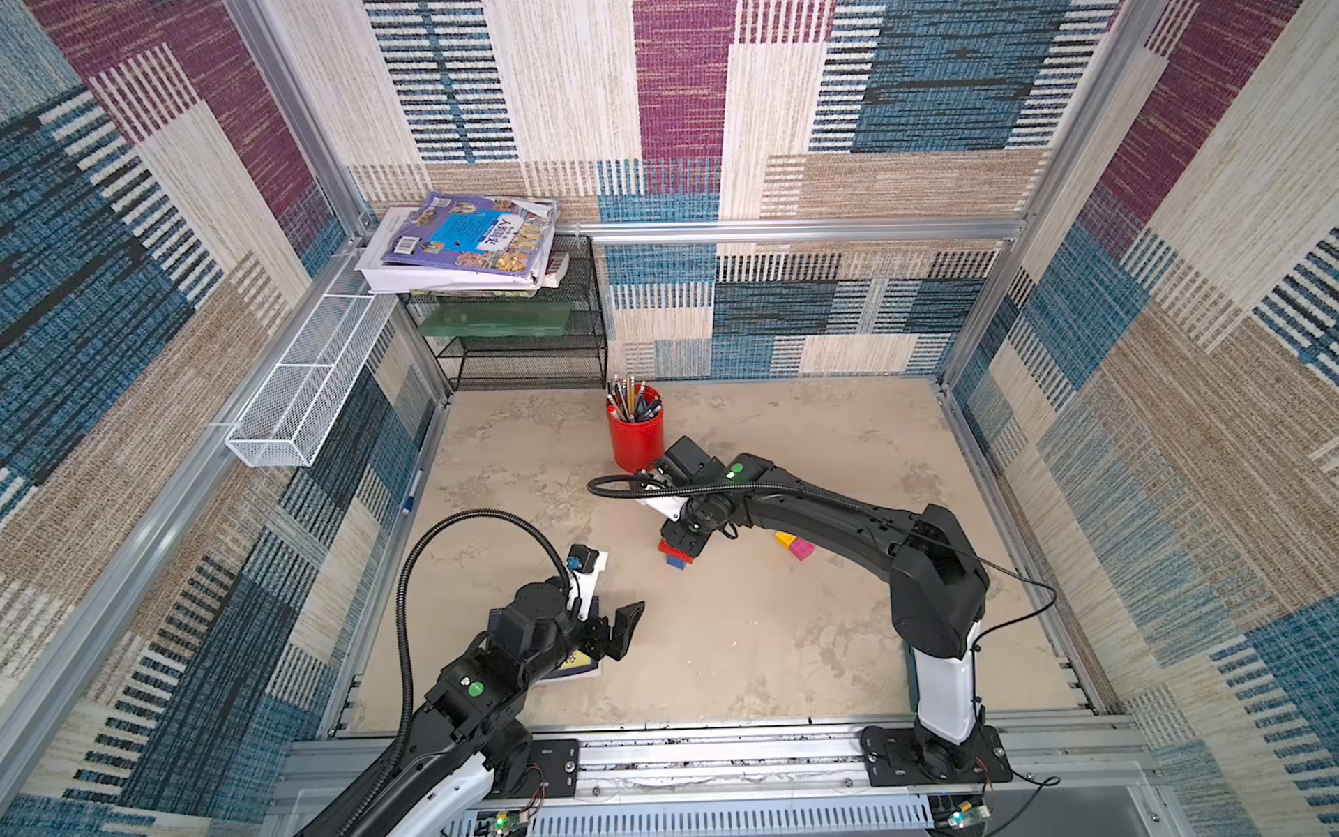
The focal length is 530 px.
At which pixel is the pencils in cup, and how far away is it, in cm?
(629, 400), 102.3 cm
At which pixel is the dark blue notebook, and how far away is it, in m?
(579, 661), 0.826 m
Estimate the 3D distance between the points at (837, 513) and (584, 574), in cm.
32.5
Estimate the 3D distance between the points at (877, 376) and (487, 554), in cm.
95.7
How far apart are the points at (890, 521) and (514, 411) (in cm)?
89.3
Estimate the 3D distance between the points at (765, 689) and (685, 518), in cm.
30.5
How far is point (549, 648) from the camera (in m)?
0.619
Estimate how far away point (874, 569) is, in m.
0.531
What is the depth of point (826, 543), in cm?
56.5
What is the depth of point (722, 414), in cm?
118.5
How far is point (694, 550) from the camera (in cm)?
78.2
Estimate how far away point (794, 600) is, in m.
0.915
